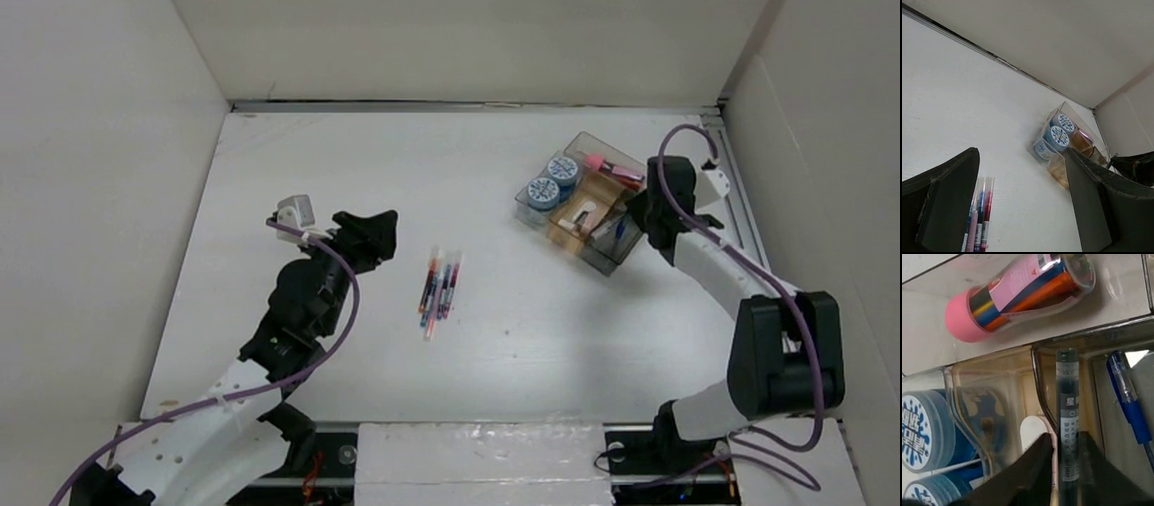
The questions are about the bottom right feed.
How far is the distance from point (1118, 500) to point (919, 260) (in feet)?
1.281

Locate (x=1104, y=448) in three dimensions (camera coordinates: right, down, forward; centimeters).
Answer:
(5.8, 5.2, 25.0)

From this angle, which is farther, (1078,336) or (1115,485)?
(1078,336)

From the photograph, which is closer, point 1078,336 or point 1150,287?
point 1150,287

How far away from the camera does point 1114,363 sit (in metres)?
0.233

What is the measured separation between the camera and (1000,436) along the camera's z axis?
291 millimetres

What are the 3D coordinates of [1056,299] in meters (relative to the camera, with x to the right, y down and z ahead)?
(0.020, -0.054, 0.231)

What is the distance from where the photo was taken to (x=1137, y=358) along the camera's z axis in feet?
0.757

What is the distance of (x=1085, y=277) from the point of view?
230mm

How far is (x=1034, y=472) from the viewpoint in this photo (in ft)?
0.319

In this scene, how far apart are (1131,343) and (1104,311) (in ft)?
0.119

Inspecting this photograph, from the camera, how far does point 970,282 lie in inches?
10.78

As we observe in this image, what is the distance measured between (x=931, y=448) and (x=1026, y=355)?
0.099m

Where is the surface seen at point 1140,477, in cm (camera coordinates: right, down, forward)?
(8.0, 6.9, 23.1)

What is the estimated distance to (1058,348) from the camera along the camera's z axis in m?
0.208

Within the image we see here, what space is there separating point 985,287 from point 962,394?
3.23 inches

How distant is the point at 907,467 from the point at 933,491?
35 millimetres

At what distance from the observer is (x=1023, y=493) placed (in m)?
0.082

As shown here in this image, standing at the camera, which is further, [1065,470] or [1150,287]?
[1150,287]

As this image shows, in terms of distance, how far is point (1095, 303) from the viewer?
25.3cm

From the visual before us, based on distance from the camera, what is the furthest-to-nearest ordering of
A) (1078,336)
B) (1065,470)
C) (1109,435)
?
(1109,435), (1078,336), (1065,470)

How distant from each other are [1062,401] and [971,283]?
173mm

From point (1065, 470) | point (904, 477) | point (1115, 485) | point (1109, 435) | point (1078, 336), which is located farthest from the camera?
point (904, 477)
